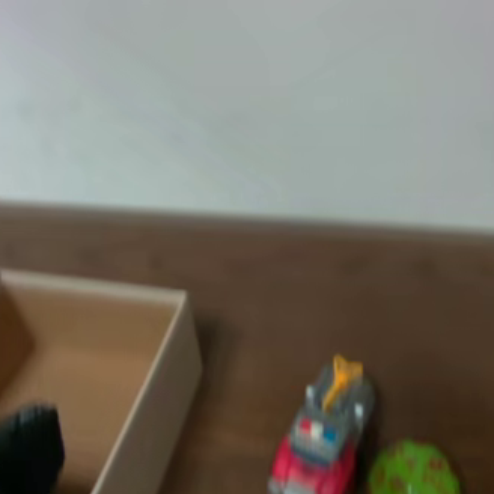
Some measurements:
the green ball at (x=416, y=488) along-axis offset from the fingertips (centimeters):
16.2
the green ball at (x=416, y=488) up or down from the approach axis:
down
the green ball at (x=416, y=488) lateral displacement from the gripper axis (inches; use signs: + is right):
3.4
